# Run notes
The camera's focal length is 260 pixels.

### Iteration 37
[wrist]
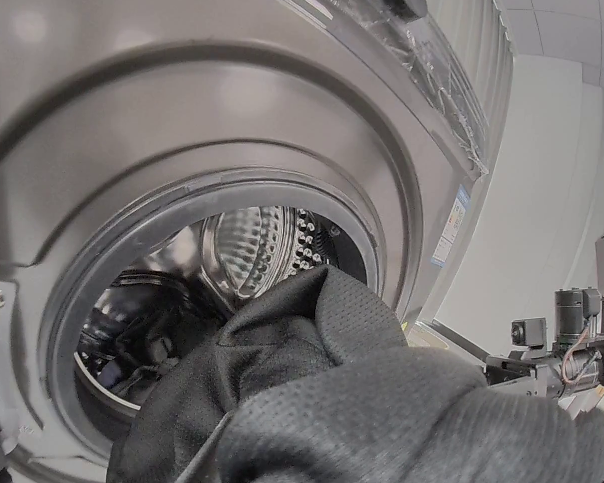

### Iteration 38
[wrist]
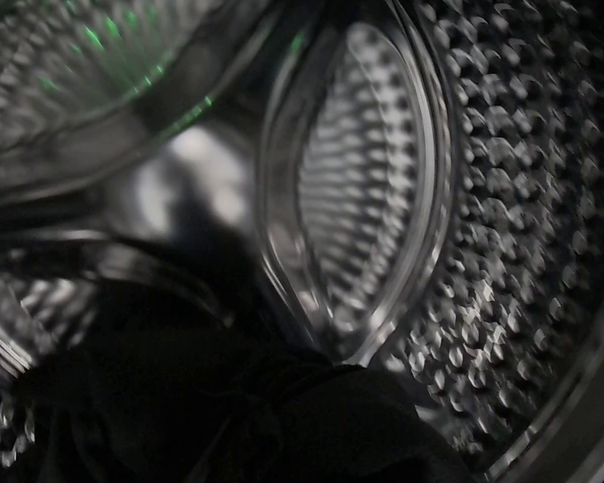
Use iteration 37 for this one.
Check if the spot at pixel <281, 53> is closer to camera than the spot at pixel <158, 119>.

Nope

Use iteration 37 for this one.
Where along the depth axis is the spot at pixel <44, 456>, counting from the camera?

9.7 centimetres

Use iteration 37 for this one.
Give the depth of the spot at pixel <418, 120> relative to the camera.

21.7 centimetres

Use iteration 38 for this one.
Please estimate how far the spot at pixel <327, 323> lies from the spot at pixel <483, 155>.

22.3 centimetres

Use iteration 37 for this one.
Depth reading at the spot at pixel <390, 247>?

27.2 centimetres

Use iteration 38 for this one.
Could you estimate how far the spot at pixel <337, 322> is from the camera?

25.4 centimetres

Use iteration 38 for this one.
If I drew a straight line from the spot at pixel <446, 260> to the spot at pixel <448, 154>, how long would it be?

10.9 centimetres

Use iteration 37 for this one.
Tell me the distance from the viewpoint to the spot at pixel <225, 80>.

12.1 centimetres

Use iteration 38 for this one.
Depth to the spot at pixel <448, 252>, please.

26.5 centimetres

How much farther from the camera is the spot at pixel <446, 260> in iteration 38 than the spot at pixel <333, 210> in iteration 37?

7.2 centimetres

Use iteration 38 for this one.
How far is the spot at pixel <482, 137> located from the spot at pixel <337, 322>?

23.0 centimetres

